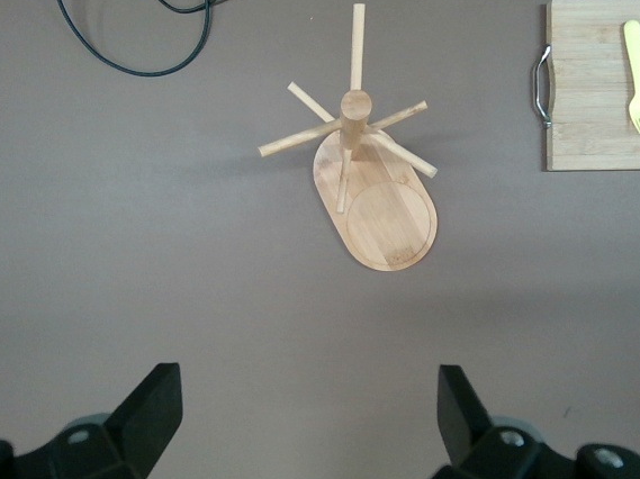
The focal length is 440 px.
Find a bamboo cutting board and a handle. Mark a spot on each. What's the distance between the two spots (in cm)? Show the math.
Bamboo cutting board: pixel (592, 135), depth ≈ 61.1 cm
Handle: pixel (631, 29), depth ≈ 59.9 cm
Difference across the image ≈ 15.2 cm
Depth difference = 61.1 - 59.9 = 1.2 cm
Distance = sqrt(difference across the image^2 + depth difference^2) = sqrt(15.2^2 + 1.2^2) = 15.2 cm
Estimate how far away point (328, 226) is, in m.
0.631
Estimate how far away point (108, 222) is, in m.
0.628
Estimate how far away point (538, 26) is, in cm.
62.1
